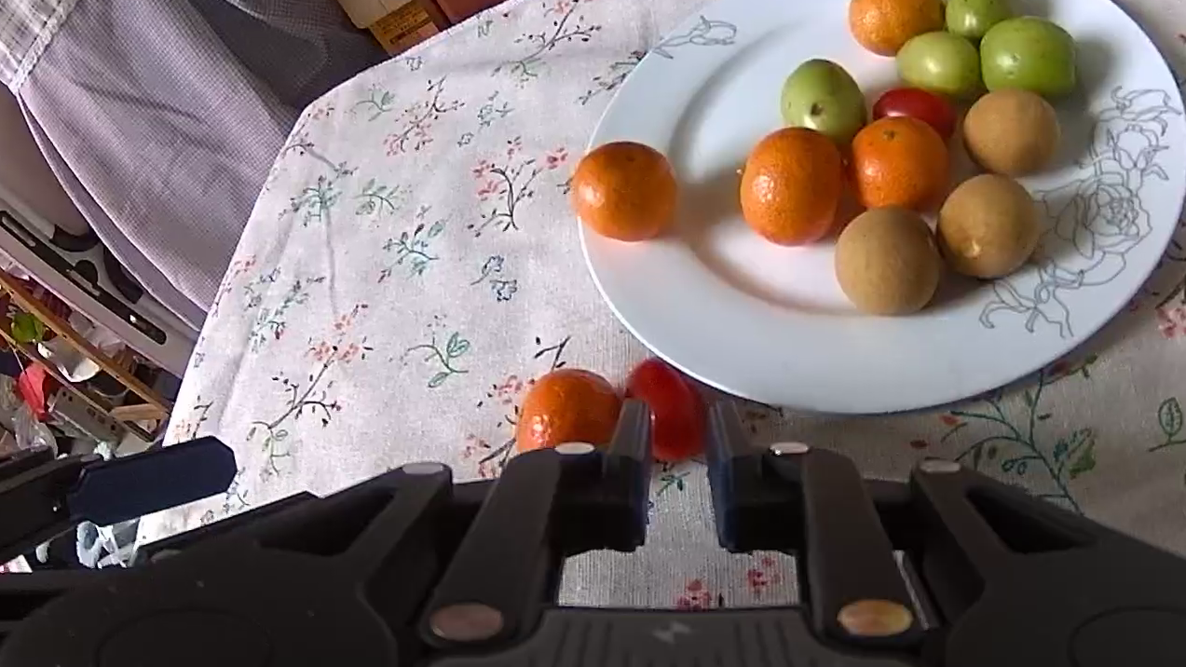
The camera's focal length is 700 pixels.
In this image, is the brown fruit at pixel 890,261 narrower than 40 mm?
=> Yes
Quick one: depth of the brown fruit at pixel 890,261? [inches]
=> The brown fruit at pixel 890,261 sits about 6.5 in away.
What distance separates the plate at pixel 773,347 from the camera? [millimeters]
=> Looks like 182 mm.
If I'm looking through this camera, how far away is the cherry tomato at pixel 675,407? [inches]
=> It's about 6.7 in away.
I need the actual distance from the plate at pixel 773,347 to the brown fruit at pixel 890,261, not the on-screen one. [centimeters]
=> My estimate is 3.9 cm.
